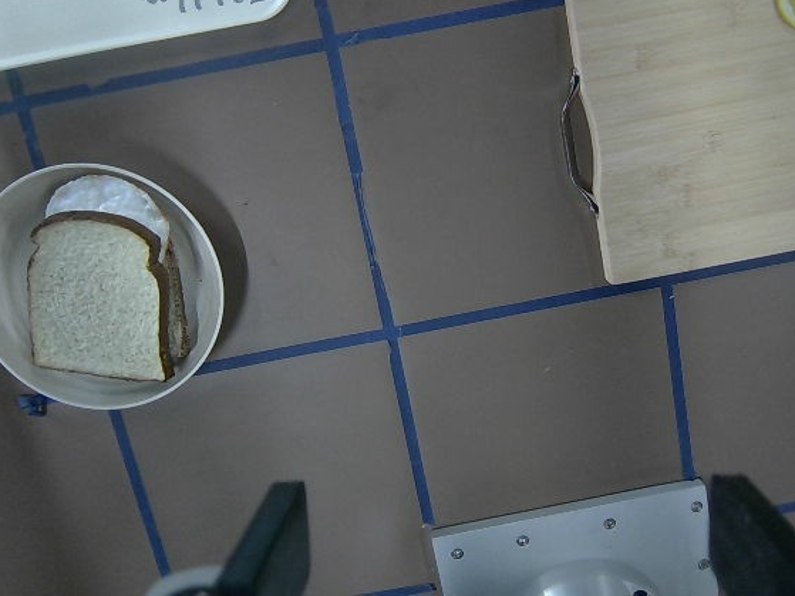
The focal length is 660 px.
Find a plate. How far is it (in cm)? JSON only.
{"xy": [23, 198], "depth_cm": 51.9}
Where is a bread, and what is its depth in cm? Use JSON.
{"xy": [100, 283], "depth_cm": 49.9}
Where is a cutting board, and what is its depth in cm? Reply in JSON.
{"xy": [710, 141], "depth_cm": 52.4}
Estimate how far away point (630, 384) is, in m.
0.578
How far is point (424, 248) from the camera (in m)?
0.547
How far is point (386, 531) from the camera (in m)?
0.597
